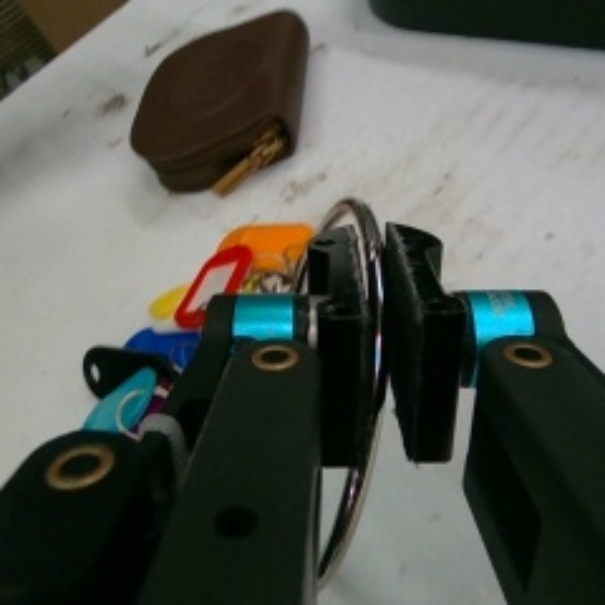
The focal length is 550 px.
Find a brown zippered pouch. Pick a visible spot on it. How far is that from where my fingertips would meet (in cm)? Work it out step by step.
Where the fingertips would meet: pixel (367, 343), depth ≈ 11.2 cm
Brown zippered pouch: pixel (215, 124), depth ≈ 24.6 cm
Ahead = object depth − fingertip depth = 24.6 − 11.2 = 13.4 cm
Right of the fingertips ≈ -5.8 cm
Down from the fingertips ≈ -8.9 cm
Total distance = √(ahead² + right² + down²) = √(13.4² + (-5.8)² + (-8.9)²) = 17.1 cm
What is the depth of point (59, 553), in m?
0.049
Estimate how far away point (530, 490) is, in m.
0.063
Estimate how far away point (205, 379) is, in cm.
8.3
